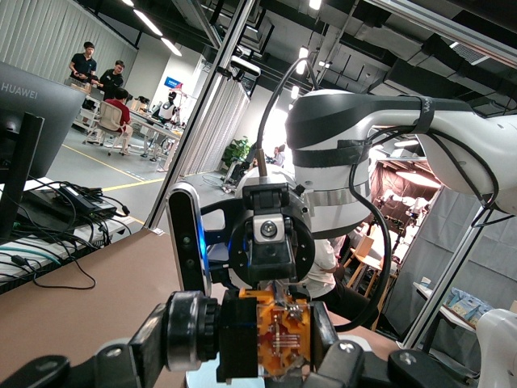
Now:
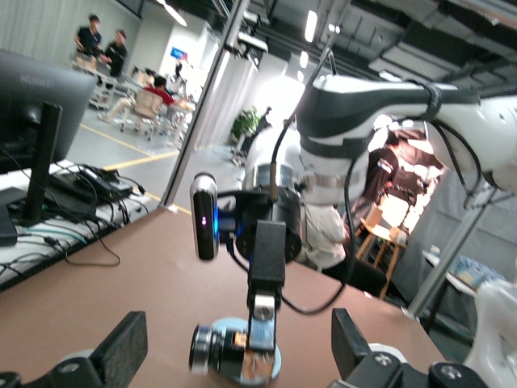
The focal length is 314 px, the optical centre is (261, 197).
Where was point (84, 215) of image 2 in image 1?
[60, 234]
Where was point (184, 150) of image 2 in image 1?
[172, 171]
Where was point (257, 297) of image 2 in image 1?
moved
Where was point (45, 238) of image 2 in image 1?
[13, 258]
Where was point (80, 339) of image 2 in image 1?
hidden
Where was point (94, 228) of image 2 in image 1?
[71, 248]
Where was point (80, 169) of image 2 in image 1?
[61, 186]
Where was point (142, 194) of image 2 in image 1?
[126, 215]
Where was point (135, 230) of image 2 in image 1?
[115, 252]
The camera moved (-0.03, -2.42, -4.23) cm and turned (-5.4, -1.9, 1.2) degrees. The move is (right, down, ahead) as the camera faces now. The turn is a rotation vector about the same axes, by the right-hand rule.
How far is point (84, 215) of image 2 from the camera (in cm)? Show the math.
In image 1: (60, 234)
Lens distortion: small
Without the rotation = (60, 234) rotated by (5.4, 1.9, -1.2) degrees = (76, 208)
Shift in x = 76 - 84 = -8 px, too small to triangulate
Estimated depth ≈ 101.6 cm
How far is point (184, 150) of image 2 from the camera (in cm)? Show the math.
In image 1: (172, 171)
Lens distortion: small
Without the rotation = (172, 171) rotated by (5.4, 1.9, -1.2) degrees = (181, 143)
Shift in y = 143 - 150 = -7 px, too small to triangulate
Estimated depth ≈ 134.6 cm
